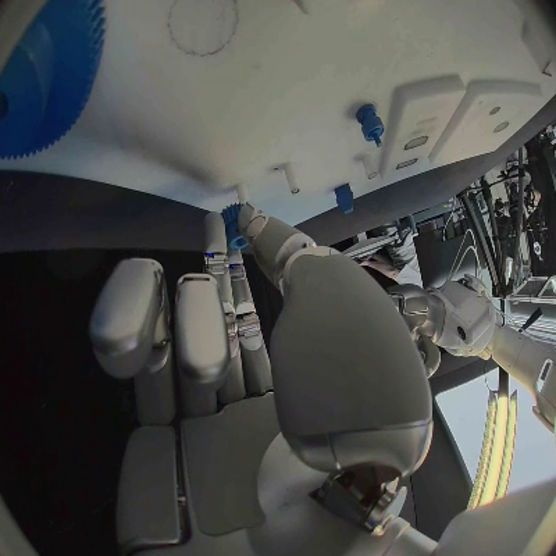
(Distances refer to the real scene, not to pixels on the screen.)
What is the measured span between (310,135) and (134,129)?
10.3 cm

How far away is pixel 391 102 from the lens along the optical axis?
0.089 m

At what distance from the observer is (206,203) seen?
0.149 m

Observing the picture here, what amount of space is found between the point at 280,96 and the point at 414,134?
116 mm

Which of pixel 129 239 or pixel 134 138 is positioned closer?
pixel 134 138

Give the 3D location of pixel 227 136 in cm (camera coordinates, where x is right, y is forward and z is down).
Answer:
(-2.8, 9.2, -6.4)

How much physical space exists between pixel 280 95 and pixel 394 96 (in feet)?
0.244

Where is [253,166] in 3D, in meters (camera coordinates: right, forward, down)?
(-0.017, 0.126, -0.065)

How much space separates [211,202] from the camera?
15.1 centimetres

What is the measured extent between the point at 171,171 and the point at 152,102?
0.153 feet

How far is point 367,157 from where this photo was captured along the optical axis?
14.8 centimetres

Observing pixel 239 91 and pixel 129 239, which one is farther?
pixel 129 239

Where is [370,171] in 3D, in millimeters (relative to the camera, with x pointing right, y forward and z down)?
(84, 149, -78)

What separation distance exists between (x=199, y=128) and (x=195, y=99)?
0.053 feet

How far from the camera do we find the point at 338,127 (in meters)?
0.108

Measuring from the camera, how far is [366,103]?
90mm

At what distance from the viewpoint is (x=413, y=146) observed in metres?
0.129

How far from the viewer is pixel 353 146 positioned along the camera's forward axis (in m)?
0.132

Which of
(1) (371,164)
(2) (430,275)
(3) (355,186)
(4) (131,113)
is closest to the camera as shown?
(4) (131,113)

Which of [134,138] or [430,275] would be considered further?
[430,275]

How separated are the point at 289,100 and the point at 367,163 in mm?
103

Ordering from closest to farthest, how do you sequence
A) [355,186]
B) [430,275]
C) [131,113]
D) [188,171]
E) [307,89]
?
[131,113] < [307,89] < [188,171] < [355,186] < [430,275]

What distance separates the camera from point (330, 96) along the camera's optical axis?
0.082 meters
